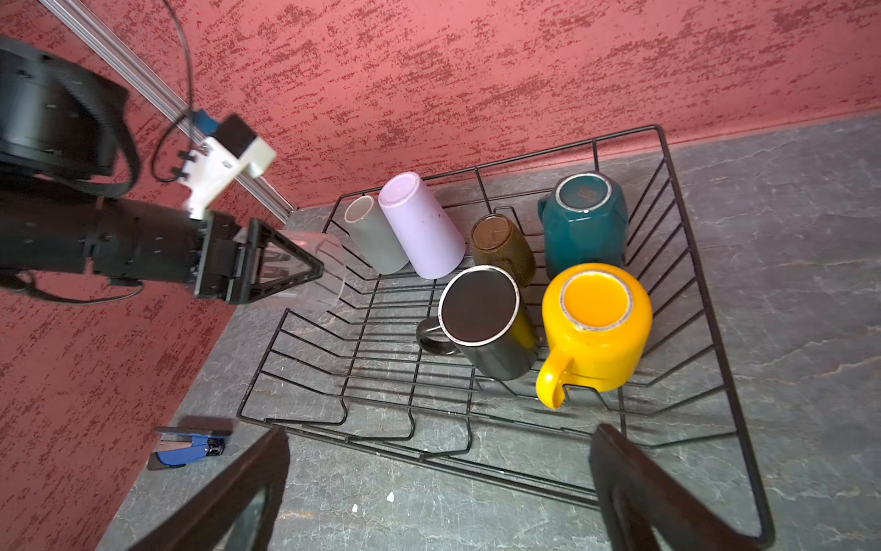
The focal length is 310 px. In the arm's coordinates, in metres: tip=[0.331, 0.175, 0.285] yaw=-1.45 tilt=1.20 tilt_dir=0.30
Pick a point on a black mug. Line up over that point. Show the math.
Black mug: at (482, 318)
Spot straight below the gripper: (558, 505)
Gap right in the image ~ -0.017 m
Gap up in the image ~ 0.123 m
Image right, in the arm's axes = (cos(yaw), sin(yaw)) = (cos(-1.45), sin(-1.45)) = (0.121, -0.993)
Image up, in the arm's axes = (-sin(yaw), cos(yaw)) = (0.993, 0.121)
Move = gap right * image right + gap up * image up = -0.017 * (0.121, -0.993) + 0.123 * (0.993, 0.121) = (0.120, 0.032) m
New position = tip + move = (0.331, 0.175) + (0.120, 0.032) = (0.451, 0.207) m
Distance to move = sqrt(0.120**2 + 0.032**2) = 0.124 m
Lined up already (within 0.02 m)? 0.124 >= 0.02, so no
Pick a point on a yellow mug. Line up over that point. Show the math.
Yellow mug: at (594, 305)
Spot straight below the gripper: (558, 505)
Gap right in the image ~ 0.074 m
Gap up in the image ~ 0.111 m
Image right, in the arm's axes = (cos(yaw), sin(yaw)) = (cos(-1.45), sin(-1.45)) = (0.121, -0.993)
Image up, in the arm's axes = (-sin(yaw), cos(yaw)) = (0.993, 0.121)
Move = gap right * image right + gap up * image up = 0.074 * (0.121, -0.993) + 0.111 * (0.993, 0.121) = (0.119, -0.060) m
New position = tip + move = (0.331, 0.175) + (0.119, -0.060) = (0.450, 0.115) m
Distance to move = sqrt(0.119**2 + (-0.060)**2) = 0.133 m
Lined up already (within 0.02 m)? 0.133 >= 0.02, so no
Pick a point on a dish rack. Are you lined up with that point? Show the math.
Dish rack: at (347, 383)
Spot straight below the gripper: (558, 505)
Gap right in the image ~ -0.264 m
Gap up in the image ~ 0.148 m
Image right, in the arm's axes = (cos(yaw), sin(yaw)) = (cos(-1.45), sin(-1.45)) = (0.121, -0.993)
Image up, in the arm's axes = (-sin(yaw), cos(yaw)) = (0.993, 0.121)
Move = gap right * image right + gap up * image up = -0.264 * (0.121, -0.993) + 0.148 * (0.993, 0.121) = (0.115, 0.280) m
New position = tip + move = (0.331, 0.175) + (0.115, 0.280) = (0.446, 0.455) m
Distance to move = sqrt(0.115**2 + 0.280**2) = 0.303 m
Lined up (within 0.02 m)? 0.303 >= 0.02, so no
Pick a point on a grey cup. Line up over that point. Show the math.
Grey cup: at (374, 238)
Spot straight below the gripper: (558, 505)
Gap right in the image ~ -0.170 m
Gap up in the image ~ 0.302 m
Image right, in the arm's axes = (cos(yaw), sin(yaw)) = (cos(-1.45), sin(-1.45)) = (0.121, -0.993)
Image up, in the arm's axes = (-sin(yaw), cos(yaw)) = (0.993, 0.121)
Move = gap right * image right + gap up * image up = -0.170 * (0.121, -0.993) + 0.302 * (0.993, 0.121) = (0.279, 0.205) m
New position = tip + move = (0.331, 0.175) + (0.279, 0.205) = (0.610, 0.380) m
Distance to move = sqrt(0.279**2 + 0.205**2) = 0.346 m
Lined up already (within 0.02 m)? 0.346 >= 0.02, so no
